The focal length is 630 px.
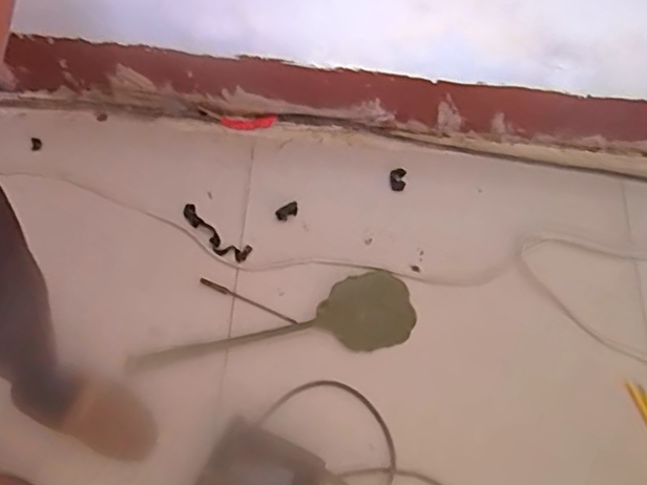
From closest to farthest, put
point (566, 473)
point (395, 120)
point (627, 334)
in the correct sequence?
point (566, 473) < point (627, 334) < point (395, 120)

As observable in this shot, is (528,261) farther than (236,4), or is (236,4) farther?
(528,261)

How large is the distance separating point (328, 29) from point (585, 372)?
751mm

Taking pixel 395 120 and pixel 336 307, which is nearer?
pixel 336 307

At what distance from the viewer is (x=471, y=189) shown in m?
1.277

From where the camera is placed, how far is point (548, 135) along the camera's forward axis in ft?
4.226

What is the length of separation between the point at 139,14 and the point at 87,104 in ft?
0.958

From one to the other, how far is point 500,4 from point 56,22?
76.7 centimetres

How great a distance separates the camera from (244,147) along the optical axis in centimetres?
130.6

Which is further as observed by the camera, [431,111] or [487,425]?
[431,111]

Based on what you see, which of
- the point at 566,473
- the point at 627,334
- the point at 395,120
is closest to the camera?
the point at 566,473

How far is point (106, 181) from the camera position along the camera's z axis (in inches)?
47.96

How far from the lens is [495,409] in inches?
42.03

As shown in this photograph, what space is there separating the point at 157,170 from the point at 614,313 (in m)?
0.910

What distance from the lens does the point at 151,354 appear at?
109.7 centimetres

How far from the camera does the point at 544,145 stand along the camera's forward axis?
4.283ft

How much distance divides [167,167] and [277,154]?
223 mm

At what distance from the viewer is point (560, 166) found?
4.298ft

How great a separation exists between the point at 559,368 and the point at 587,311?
0.453ft

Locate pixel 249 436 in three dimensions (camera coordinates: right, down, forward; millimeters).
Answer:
(-114, 298, 971)

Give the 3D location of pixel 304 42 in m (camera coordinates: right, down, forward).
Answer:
(-0.035, -0.361, 1.140)

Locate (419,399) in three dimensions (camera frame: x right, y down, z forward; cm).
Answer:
(16.5, 26.9, 108.3)

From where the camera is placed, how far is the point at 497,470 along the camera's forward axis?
102.3 centimetres
